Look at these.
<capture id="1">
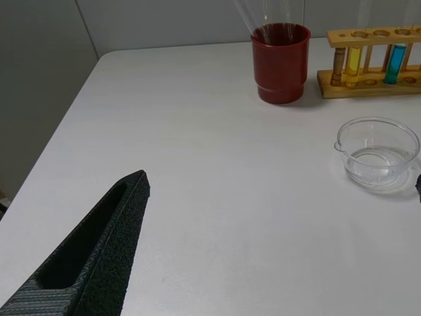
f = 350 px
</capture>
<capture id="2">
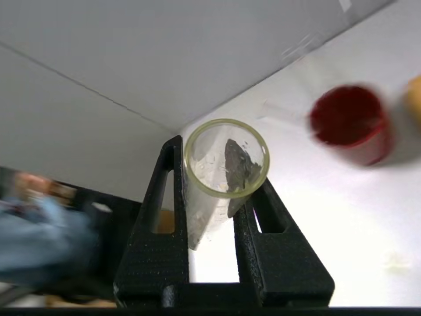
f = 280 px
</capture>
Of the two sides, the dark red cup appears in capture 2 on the right.
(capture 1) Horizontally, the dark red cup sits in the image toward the right.
